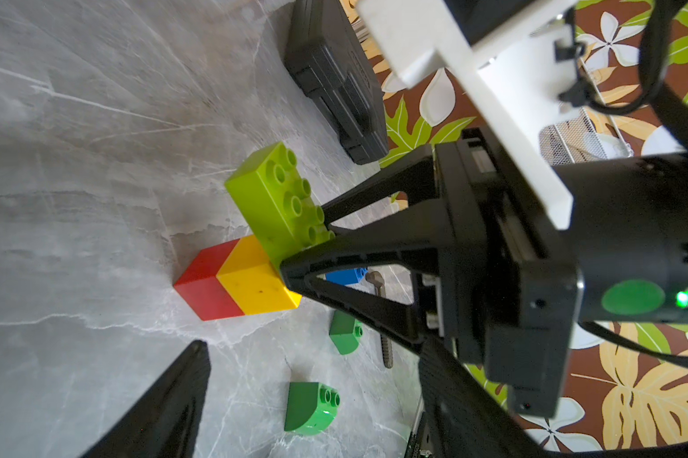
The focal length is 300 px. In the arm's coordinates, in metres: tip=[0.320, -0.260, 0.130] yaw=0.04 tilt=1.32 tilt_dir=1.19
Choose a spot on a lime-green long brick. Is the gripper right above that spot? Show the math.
Lime-green long brick: at (267, 188)
Going straight down, the gripper lands at: (113, 379)
Offset right in the image: about -0.013 m, ignoring height (the point only appears right of the landing spot because of the viewpoint)
Offset up in the image: about 0.060 m
Image right, in the arm's axes = (cos(yaw), sin(yaw)) = (cos(0.04), sin(0.04)) = (0.999, 0.040)
Image up, in the arm's axes = (-sin(yaw), cos(yaw)) = (-0.040, 0.999)
Move = offset right * image right + offset up * image up = -0.013 * (0.999, 0.040) + 0.060 * (-0.040, 0.999) = (-0.015, 0.059) m
Target = tip + move = (0.320, -0.260) + (-0.015, 0.059) = (0.305, -0.201) m
Distance to move = sqrt((-0.015)^2 + 0.059^2) = 0.061 m
Lined up (within 0.02 m)? 0.061 >= 0.02, so no
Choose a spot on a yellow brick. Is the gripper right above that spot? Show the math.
Yellow brick: at (249, 277)
Going straight down, the gripper lands at: (113, 379)
Offset right in the image: about 0.022 m
Offset up in the image: about 0.042 m
Image right, in the arm's axes = (cos(yaw), sin(yaw)) = (cos(0.04), sin(0.04)) = (0.999, 0.040)
Image up, in the arm's axes = (-sin(yaw), cos(yaw)) = (-0.040, 0.999)
Move = offset right * image right + offset up * image up = 0.022 * (0.999, 0.040) + 0.042 * (-0.040, 0.999) = (0.020, 0.043) m
Target = tip + move = (0.320, -0.260) + (0.020, 0.043) = (0.340, -0.217) m
Distance to move = sqrt(0.020^2 + 0.043^2) = 0.047 m
Lined up (within 0.02 m)? 0.047 >= 0.02, so no
